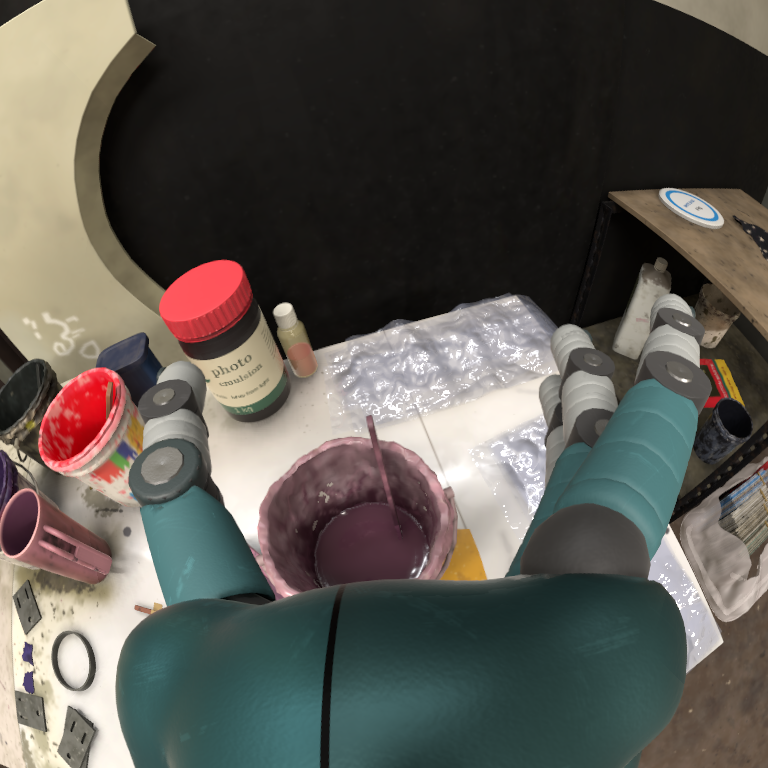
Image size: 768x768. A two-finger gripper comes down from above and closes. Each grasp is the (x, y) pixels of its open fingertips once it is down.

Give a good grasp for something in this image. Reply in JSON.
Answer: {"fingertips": [[65, 692], [67, 625]]}

